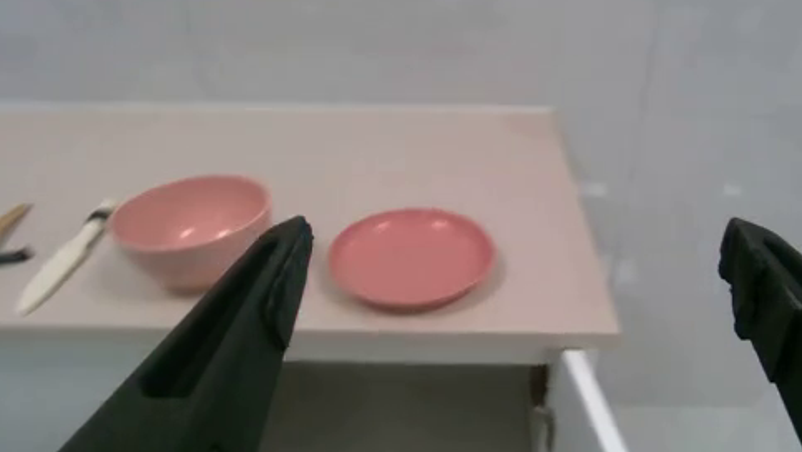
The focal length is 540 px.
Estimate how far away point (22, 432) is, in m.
0.601
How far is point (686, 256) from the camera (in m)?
1.172
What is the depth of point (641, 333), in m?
1.308
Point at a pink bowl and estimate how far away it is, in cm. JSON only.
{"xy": [188, 225], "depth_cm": 57.9}
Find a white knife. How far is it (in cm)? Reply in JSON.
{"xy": [73, 253], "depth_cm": 57.7}
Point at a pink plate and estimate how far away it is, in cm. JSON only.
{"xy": [412, 256], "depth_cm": 58.0}
